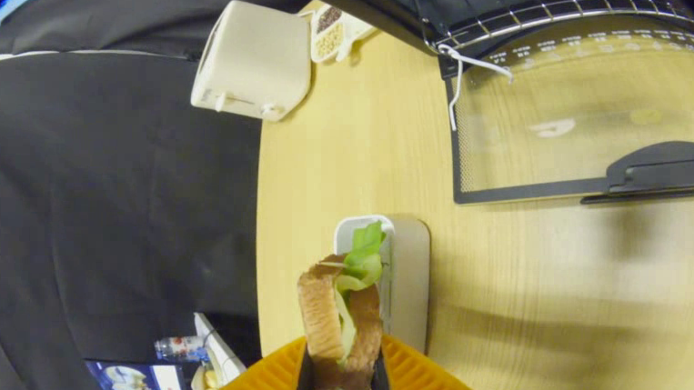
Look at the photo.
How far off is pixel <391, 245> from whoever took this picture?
8 inches
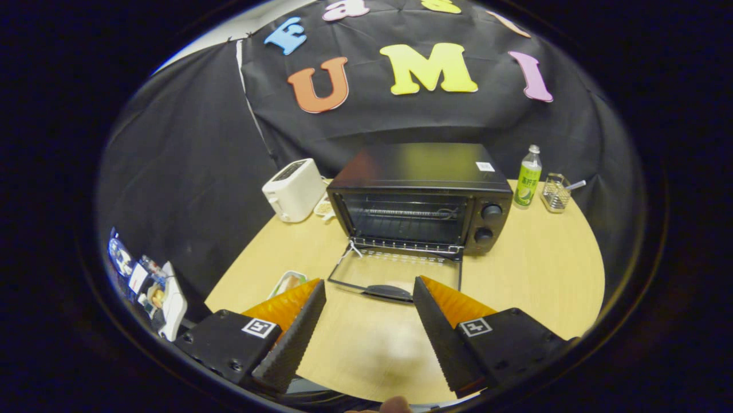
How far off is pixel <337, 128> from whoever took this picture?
29 inches
